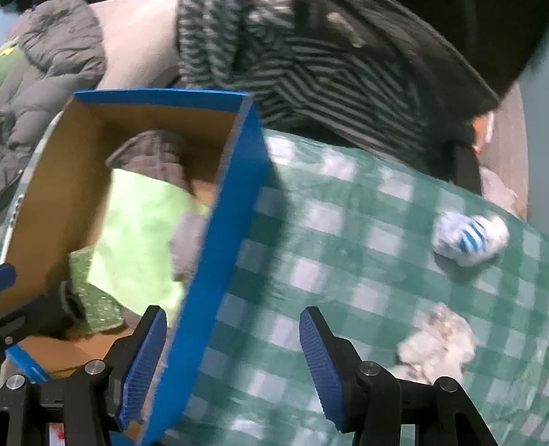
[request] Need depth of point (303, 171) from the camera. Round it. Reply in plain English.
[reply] Point (303, 171) is at a depth of 0.30 metres.
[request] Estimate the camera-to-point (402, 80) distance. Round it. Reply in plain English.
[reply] The z-distance from the camera to point (402, 80) is 0.37 metres.
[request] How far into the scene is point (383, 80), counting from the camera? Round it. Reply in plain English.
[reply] Relative to the camera, point (383, 80) sits at a depth of 0.39 metres.
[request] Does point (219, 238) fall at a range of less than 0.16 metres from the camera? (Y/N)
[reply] N
